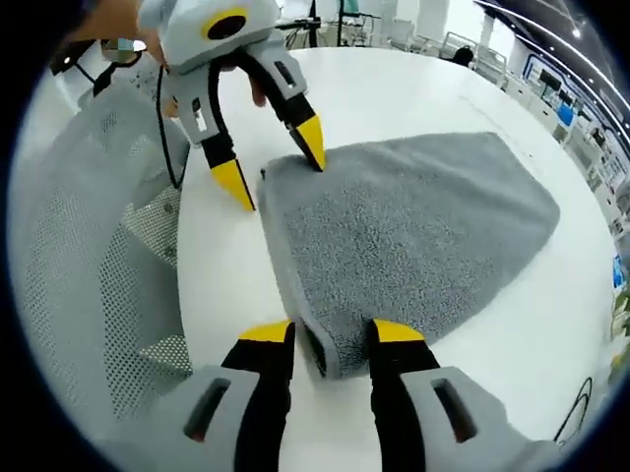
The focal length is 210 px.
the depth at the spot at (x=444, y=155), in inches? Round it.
8 in.

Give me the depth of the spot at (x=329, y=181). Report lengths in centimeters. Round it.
17 cm.

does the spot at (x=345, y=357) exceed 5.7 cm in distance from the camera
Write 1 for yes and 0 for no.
1

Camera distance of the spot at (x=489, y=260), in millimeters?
136 mm.

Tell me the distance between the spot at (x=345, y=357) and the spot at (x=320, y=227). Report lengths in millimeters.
92 mm.

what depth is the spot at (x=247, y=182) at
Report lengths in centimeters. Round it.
19 cm.

